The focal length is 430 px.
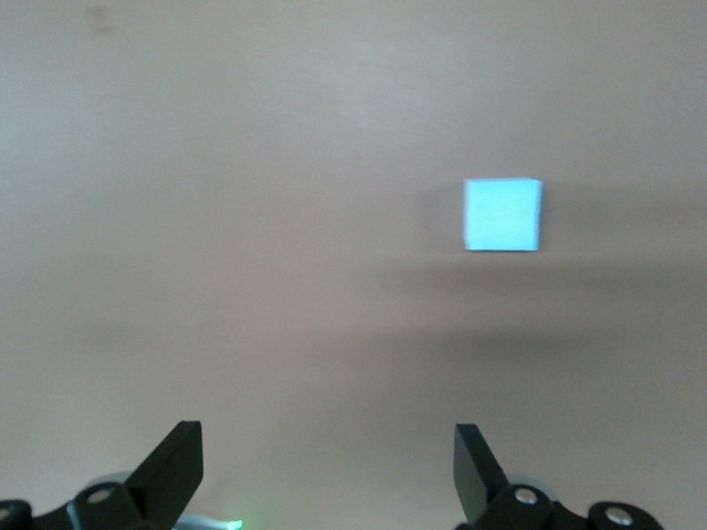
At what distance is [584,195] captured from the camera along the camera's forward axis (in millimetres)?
409

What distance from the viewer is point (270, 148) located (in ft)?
1.49

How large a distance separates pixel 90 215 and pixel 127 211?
0.176ft

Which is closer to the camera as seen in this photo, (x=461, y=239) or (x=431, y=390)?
(x=461, y=239)

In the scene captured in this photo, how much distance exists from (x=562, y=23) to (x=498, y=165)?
0.425ft

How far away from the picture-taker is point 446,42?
0.39 meters

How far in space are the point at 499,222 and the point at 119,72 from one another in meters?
0.43

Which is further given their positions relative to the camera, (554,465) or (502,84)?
(554,465)

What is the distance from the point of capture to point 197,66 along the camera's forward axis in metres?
0.44

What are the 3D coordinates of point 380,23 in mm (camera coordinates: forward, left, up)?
(400, -22, 231)

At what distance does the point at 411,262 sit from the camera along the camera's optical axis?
0.46 meters

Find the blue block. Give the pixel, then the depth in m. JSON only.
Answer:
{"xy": [502, 214], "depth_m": 0.380}

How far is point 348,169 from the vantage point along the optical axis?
1.455 ft

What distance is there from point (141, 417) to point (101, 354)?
0.340ft

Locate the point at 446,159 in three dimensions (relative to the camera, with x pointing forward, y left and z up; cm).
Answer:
(42.3, -8.9, 10.9)

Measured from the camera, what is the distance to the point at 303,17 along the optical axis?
411 millimetres

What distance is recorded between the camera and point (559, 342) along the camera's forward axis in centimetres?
45.2

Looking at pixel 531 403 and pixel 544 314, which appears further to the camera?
pixel 531 403
